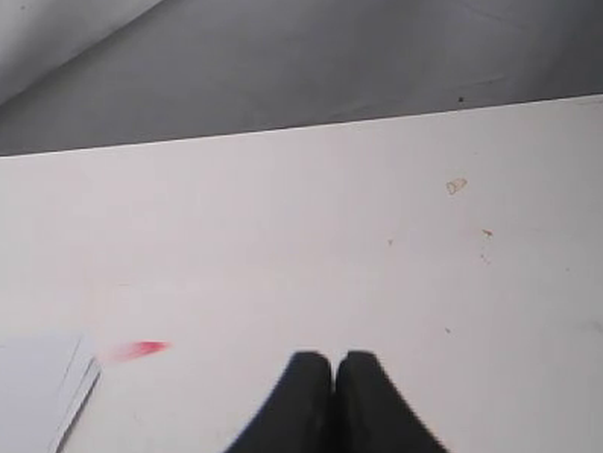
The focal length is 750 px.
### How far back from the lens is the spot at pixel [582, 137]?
around 584 mm

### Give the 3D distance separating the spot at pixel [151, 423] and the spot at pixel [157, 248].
around 167 mm

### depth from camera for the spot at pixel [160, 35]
around 914 mm

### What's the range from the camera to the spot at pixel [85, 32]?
around 909 mm

